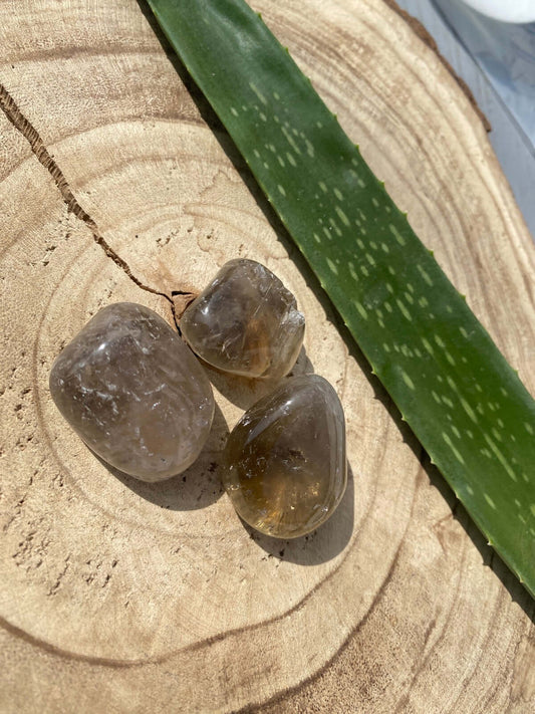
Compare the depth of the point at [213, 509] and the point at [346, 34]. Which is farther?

the point at [346, 34]

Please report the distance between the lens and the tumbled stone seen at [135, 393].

about 14.1 centimeters

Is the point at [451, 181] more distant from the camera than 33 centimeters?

no

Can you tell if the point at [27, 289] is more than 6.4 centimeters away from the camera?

yes

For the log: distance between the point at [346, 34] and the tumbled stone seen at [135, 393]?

about 9.9 centimeters

